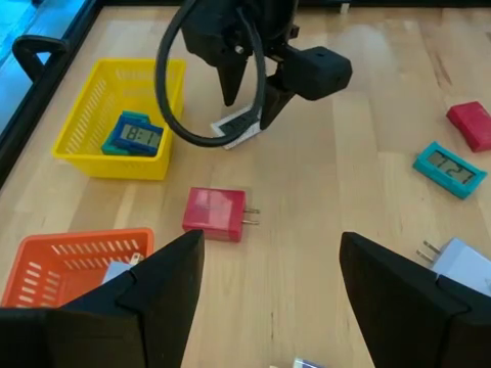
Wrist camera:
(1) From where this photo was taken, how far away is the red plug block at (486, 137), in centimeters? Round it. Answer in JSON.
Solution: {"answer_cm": 36}
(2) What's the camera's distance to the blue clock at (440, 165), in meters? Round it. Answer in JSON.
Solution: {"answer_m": 0.35}
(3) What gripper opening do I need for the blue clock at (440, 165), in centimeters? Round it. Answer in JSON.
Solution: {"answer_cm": 4}
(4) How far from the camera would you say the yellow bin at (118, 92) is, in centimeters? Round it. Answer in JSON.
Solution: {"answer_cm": 43}
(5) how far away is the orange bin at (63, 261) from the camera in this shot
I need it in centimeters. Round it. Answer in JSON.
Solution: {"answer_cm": 30}
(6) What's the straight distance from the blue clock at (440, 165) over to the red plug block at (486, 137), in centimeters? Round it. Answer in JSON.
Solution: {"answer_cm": 7}
